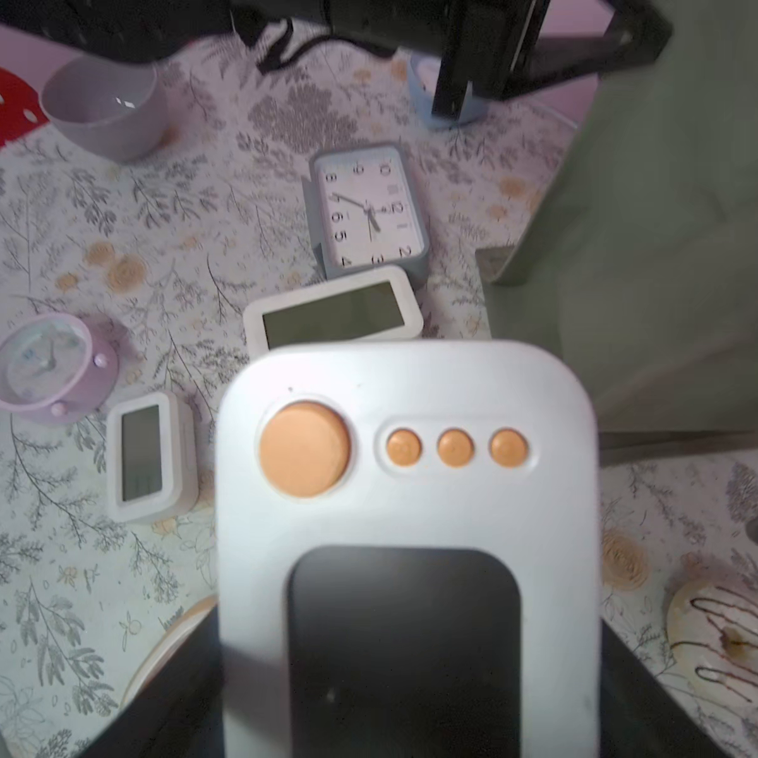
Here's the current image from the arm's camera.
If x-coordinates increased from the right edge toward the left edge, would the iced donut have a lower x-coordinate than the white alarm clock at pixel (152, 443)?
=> yes
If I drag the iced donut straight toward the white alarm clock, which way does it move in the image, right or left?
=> left
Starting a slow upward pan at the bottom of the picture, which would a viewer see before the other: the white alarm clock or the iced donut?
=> the iced donut
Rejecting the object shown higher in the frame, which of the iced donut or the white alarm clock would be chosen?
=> the iced donut
